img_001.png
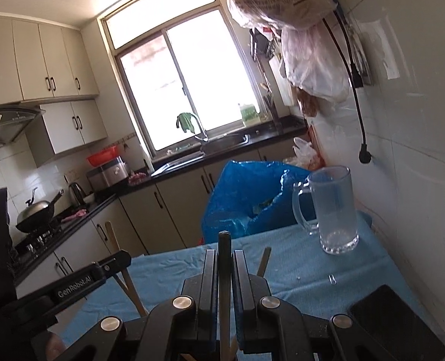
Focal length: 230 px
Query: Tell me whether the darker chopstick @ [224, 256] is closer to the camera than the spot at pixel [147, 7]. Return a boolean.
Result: True
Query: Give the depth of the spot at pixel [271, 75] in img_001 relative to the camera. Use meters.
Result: 1.64
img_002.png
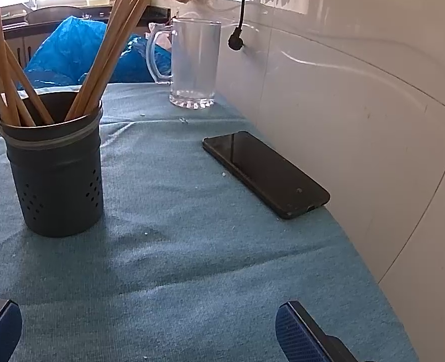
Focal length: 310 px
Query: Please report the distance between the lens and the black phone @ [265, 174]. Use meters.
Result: 0.35
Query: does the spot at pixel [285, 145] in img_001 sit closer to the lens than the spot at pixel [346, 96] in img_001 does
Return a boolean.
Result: False
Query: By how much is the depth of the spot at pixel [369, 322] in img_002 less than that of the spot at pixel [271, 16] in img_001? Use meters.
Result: 0.21
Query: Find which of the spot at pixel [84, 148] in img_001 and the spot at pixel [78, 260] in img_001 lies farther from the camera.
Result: spot at pixel [84, 148] in img_001
